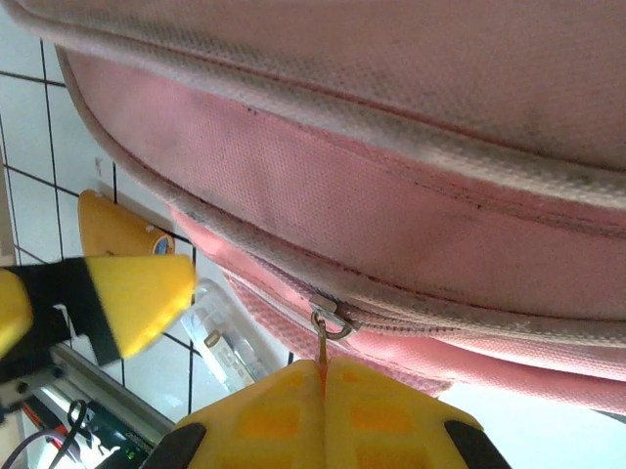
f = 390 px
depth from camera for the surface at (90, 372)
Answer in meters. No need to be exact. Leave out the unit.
0.45

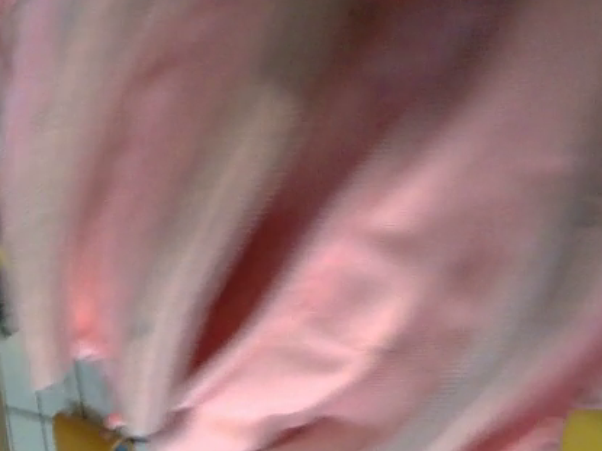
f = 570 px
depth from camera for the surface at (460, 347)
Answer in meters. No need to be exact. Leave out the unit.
0.15

